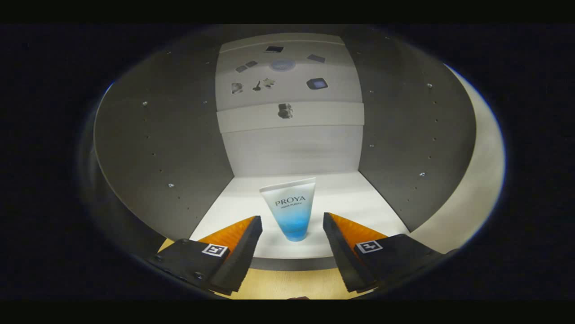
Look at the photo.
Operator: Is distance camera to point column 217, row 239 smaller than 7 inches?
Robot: Yes.
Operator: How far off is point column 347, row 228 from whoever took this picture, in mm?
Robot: Roughly 112 millimeters.
